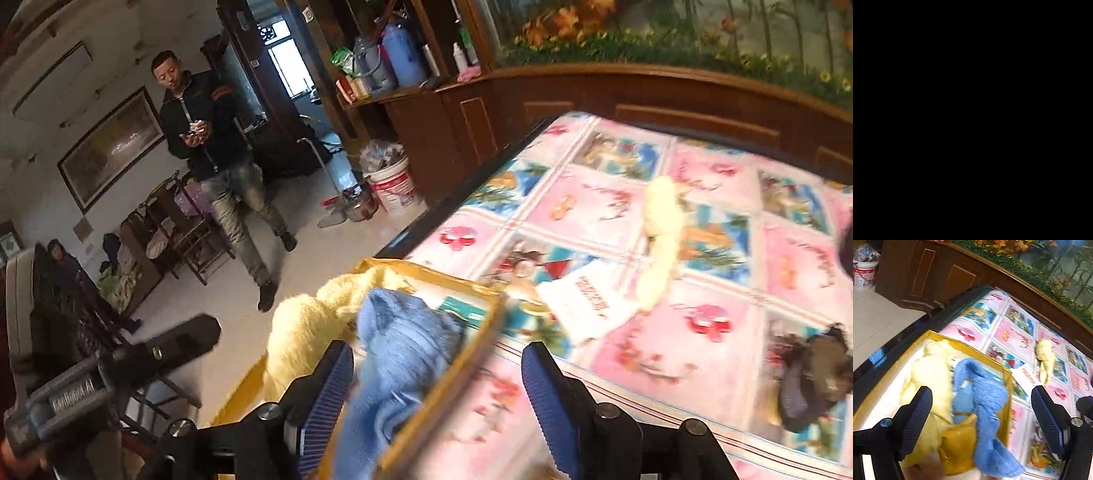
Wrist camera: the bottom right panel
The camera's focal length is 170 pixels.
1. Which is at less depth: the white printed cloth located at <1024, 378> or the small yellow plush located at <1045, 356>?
The white printed cloth is closer to the camera.
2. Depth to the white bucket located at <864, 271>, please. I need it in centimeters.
Maybe 126.9 centimeters.
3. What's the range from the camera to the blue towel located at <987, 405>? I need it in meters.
0.238 meters from the camera.
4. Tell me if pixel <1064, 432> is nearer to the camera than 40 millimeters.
no
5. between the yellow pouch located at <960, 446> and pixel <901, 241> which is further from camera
Pixel <901, 241>.
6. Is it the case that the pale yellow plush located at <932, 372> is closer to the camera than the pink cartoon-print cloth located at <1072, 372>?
yes
